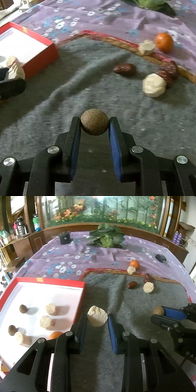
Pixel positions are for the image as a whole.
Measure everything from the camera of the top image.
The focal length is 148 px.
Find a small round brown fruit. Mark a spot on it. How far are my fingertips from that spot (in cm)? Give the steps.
Where the fingertips would meet: pixel (93, 125), depth ~ 12.9 cm
Small round brown fruit: pixel (94, 122), depth ~ 11.0 cm
Ahead = object depth - fingertip depth = 11.0 - 12.9 = -1.9 cm
Right of the fingertips ~ 0.1 cm
Down from the fingertips ~ -0.8 cm
Straight-line distance = sqrt(ahead**2 + right**2 + down**2) = sqrt((-1.9)**2 + 0.1**2 + (-0.8)**2) = 2.1 cm
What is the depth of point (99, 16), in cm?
33.7
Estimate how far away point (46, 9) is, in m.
0.421
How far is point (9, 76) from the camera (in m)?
0.145
